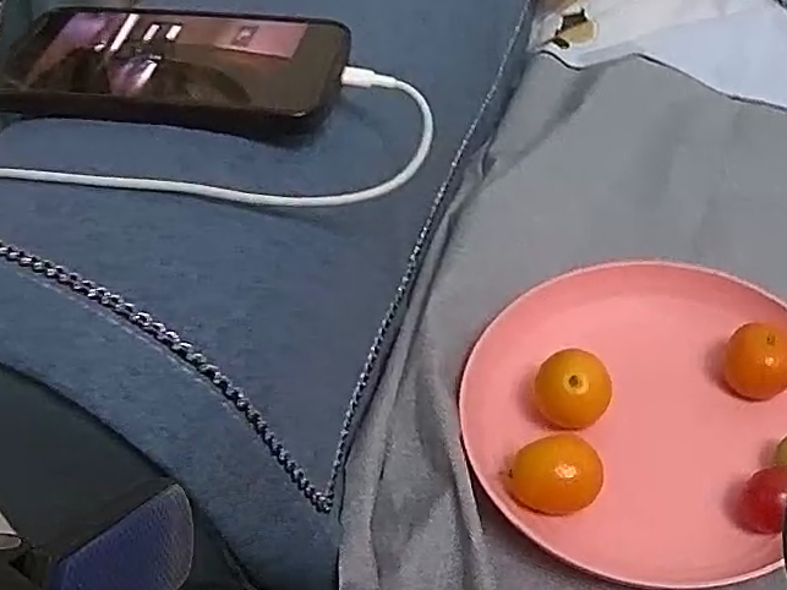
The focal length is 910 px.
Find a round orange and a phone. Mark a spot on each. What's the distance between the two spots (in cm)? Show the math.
Round orange: pixel (575, 387), depth ≈ 43.1 cm
Phone: pixel (214, 71), depth ≈ 38.2 cm
Gap in the image plane ≈ 21.6 cm
Depth gap = 43.1 − 38.2 = 4.9 cm
Total distance = √(gap in the image plane² + depth gap²) = √(21.6² + 4.9²) = 22.1 cm
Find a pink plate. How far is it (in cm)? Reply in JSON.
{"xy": [677, 442], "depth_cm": 44.1}
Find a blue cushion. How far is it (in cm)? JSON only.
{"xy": [222, 337], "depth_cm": 32.0}
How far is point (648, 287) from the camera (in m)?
0.502
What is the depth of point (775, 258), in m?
0.547
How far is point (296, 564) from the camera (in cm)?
34.8
